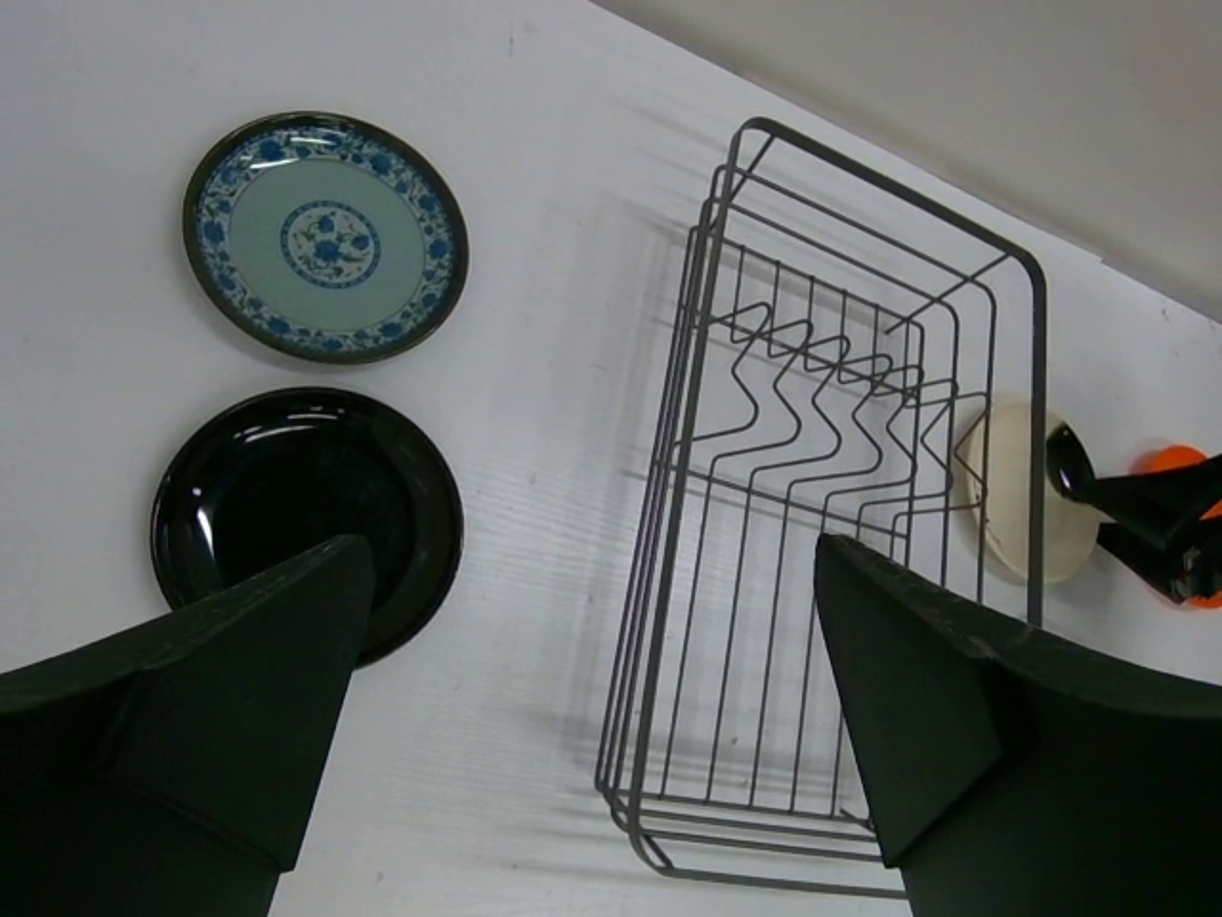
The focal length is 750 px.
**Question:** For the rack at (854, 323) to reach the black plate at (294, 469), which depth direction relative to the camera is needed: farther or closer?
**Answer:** closer

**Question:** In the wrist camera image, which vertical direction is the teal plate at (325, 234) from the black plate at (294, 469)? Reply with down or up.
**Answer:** up

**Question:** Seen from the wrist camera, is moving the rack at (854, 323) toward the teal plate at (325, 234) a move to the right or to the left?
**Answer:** left

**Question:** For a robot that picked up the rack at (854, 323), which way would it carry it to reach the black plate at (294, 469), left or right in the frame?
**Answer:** left

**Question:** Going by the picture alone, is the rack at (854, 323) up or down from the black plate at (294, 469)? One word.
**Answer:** up

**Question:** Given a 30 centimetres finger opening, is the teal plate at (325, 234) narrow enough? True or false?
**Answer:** true

